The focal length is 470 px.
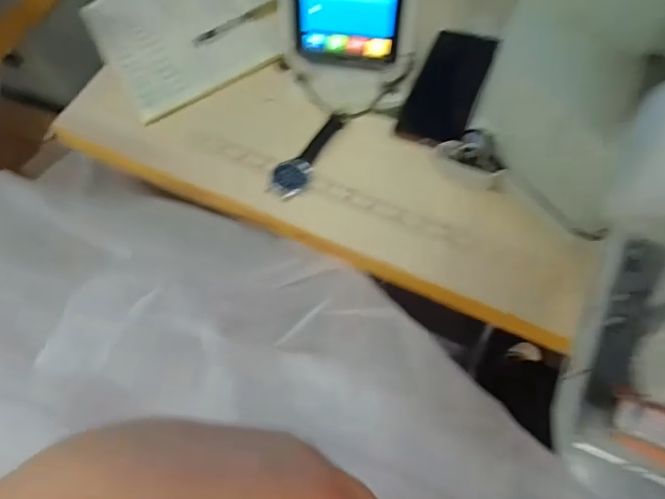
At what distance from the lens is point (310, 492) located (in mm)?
207

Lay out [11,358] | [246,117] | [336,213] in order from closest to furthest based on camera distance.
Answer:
[336,213] < [246,117] < [11,358]

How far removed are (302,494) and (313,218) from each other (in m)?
0.298

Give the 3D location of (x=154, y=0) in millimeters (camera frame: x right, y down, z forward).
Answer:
(-227, -319, 599)

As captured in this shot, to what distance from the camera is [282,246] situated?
0.487m

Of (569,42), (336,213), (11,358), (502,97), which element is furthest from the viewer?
(11,358)

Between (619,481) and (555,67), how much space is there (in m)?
0.314

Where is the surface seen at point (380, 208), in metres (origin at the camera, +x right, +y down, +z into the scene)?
(0.048, -0.041, 0.467)

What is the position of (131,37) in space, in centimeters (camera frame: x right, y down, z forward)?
(-24.6, -26.0, 57.3)

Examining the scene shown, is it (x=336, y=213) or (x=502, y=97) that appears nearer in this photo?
(x=502, y=97)

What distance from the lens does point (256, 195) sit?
1.579 feet

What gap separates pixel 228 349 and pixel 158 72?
33.5 cm

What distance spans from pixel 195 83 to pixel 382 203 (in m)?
0.269

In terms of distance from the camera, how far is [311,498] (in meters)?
0.205

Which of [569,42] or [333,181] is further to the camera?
[333,181]

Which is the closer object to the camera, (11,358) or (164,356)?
(164,356)

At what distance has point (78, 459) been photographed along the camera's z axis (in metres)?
0.188

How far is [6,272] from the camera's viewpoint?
61.4 cm

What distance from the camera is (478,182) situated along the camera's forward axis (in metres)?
0.445

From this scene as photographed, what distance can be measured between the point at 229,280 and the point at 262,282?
0.033 metres

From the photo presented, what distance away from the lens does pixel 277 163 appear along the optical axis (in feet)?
1.621

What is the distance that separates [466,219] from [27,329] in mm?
582

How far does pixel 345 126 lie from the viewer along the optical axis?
1.667 feet
